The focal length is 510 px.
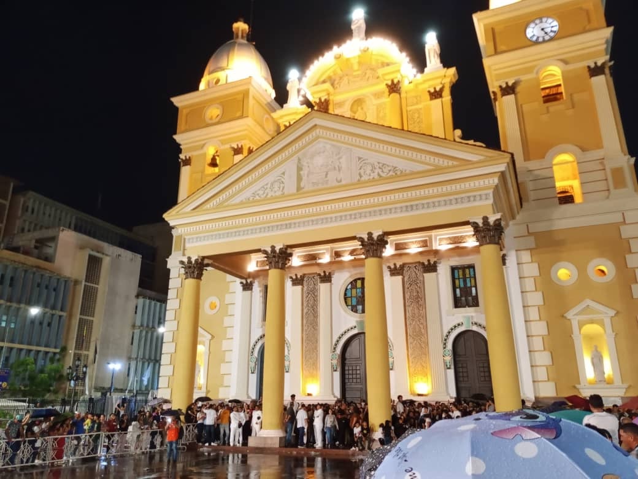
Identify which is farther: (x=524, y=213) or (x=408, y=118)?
(x=408, y=118)

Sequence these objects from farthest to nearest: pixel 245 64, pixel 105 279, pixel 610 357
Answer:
pixel 105 279 > pixel 245 64 > pixel 610 357

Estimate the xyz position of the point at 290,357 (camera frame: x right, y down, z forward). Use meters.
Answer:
(-1.16, 4.79, 20.66)

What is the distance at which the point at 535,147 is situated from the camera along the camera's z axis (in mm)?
19203

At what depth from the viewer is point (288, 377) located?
807 inches

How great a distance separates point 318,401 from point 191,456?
6269 mm

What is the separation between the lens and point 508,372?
44.6ft

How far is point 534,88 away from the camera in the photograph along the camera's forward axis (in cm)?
1988

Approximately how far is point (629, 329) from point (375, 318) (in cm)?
806

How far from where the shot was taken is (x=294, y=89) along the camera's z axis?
26359mm

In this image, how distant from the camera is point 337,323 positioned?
2059 cm

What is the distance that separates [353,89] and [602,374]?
15696mm

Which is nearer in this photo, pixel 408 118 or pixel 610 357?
pixel 610 357

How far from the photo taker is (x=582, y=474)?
8.00ft

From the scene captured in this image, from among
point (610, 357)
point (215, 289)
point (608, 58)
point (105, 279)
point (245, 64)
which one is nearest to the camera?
point (610, 357)

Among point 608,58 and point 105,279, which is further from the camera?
point 105,279

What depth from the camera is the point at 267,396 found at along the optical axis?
52.1 ft

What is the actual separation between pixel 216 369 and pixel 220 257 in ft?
17.8

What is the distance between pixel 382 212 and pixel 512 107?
7.77 metres

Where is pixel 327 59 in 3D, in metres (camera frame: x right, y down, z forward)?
(0.41, -8.82, 25.02)

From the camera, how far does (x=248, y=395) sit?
20703 millimetres

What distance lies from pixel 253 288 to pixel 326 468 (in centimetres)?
1107

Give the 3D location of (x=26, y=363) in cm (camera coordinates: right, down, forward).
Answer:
(-2175, 923, 3778)
